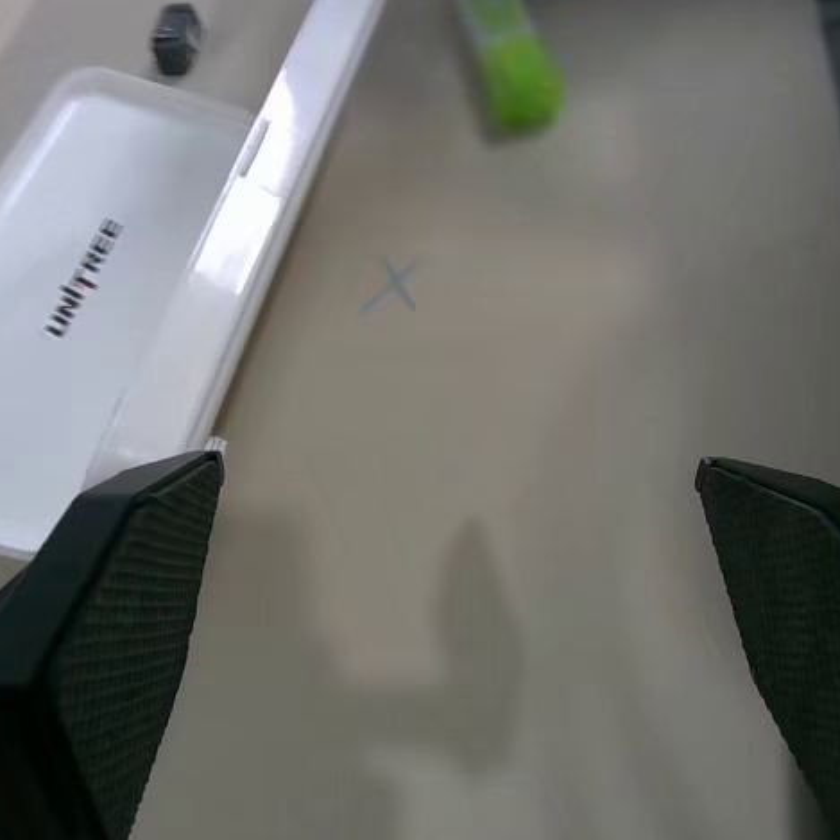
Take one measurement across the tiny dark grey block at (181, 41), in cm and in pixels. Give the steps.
Real size ≈ 1.8 cm
Opposite edges: (151, 41), (199, 41)
Apparent size = 199 − 151 = 48 px
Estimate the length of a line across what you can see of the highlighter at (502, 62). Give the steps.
Real size ≈ 2.9 cm
Opposite edges: (476, 69), (549, 52)
Apparent size = √((549 − 476)² + (69 − 52)²) = 75 px
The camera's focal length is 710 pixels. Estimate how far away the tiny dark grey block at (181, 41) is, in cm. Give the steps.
Distance = focal length × real size / apparent size = 710 × 1.8 / 48 = 26.6 cm
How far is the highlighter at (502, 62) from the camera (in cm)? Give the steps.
Distance = focal length × real size / apparent size = 710 × 2.9 / 75 = 27.5 cm
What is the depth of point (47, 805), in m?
0.06
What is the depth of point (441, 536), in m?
0.20
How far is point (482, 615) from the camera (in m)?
0.19
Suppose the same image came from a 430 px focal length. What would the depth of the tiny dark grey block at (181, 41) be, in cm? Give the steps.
Distance = focal length × real size / apparent size = 430 × 1.8 / 48 = 16.1 cm
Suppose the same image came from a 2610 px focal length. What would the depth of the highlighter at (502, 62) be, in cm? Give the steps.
Distance = focal length × real size / apparent size = 2610 × 2.9 / 75 = 100.9 cm
